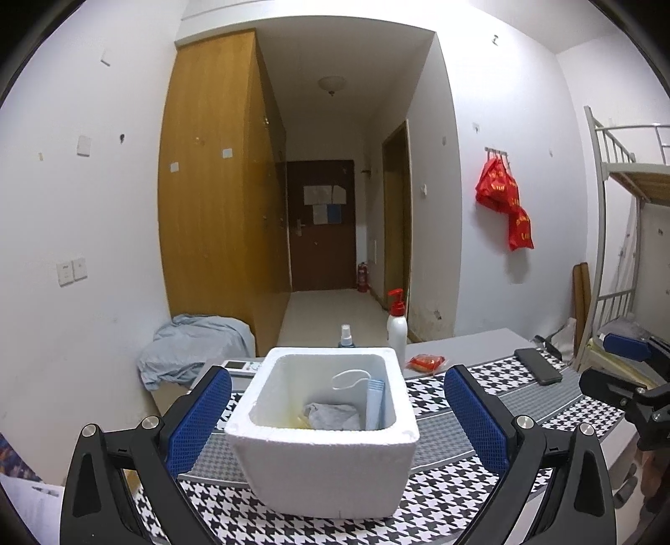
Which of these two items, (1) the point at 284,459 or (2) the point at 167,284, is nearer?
(1) the point at 284,459

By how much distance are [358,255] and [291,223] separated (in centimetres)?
116.5

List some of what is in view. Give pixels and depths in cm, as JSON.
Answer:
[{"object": "houndstooth table mat", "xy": [452, 495], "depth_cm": 23.9}, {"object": "remote", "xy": [241, 365], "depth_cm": 57.4}, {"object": "white foam box", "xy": [323, 461], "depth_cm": 19.0}, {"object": "grey cloth", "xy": [333, 416], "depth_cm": 32.1}, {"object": "blue face mask", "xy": [375, 403], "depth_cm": 29.3}]

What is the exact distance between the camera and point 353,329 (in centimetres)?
264.8

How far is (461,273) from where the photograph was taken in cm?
144.7

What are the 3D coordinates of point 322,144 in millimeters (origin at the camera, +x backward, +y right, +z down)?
(-3541, -223, -2285)

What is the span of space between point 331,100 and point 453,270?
2.465 m

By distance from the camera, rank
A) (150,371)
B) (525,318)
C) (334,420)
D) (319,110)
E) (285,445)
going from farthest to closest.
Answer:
(319,110)
(525,318)
(150,371)
(334,420)
(285,445)

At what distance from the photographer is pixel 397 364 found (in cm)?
30.6

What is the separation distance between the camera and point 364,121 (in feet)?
10.367

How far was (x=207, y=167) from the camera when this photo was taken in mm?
1246

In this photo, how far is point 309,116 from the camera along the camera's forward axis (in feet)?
9.658

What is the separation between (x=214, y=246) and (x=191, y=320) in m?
0.476

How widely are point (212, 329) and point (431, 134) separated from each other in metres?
1.972

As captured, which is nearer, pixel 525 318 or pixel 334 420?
pixel 334 420

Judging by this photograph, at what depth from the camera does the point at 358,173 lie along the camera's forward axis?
146.07 inches

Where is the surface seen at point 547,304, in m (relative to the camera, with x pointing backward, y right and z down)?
(-1.593, 1.720, 0.101)

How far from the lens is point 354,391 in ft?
1.136
